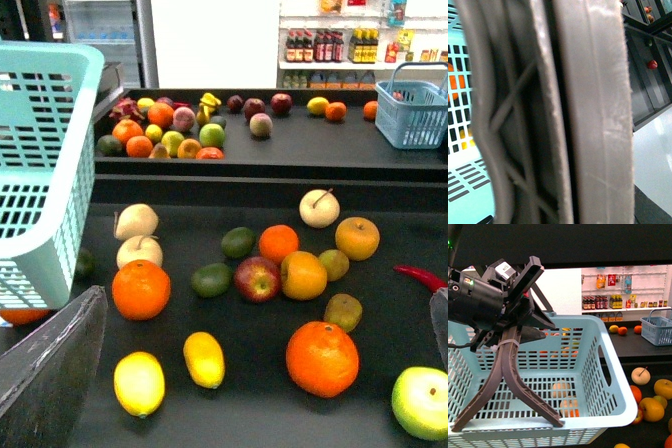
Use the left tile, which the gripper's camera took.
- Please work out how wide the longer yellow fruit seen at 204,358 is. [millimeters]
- Best guess: 55 mm.
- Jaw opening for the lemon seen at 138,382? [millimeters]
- About 69 mm.
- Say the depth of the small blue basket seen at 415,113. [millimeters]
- The small blue basket seen at 415,113 sits about 1343 mm away.
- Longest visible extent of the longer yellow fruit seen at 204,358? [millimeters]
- That's around 84 mm.
